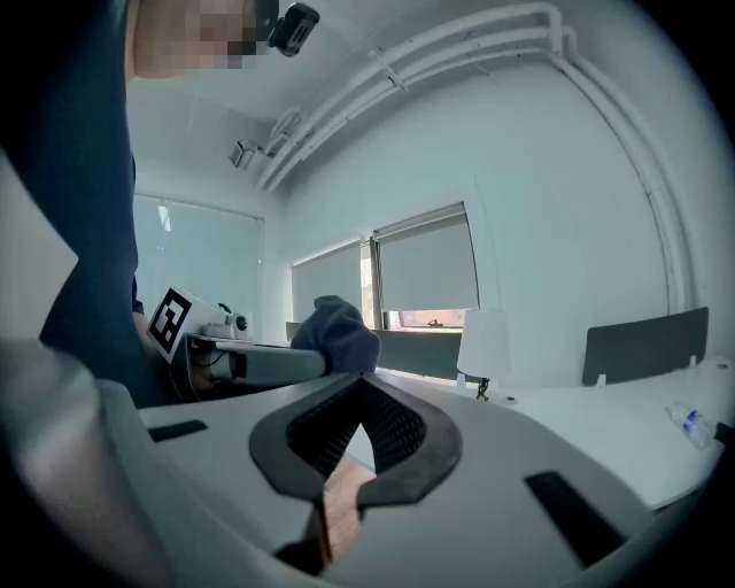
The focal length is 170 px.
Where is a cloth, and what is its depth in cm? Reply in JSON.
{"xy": [334, 334], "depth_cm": 14.5}
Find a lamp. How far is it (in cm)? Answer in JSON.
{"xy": [482, 343], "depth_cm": 41.6}
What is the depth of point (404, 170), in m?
1.04
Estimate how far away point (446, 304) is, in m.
1.04
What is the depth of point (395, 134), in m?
1.08
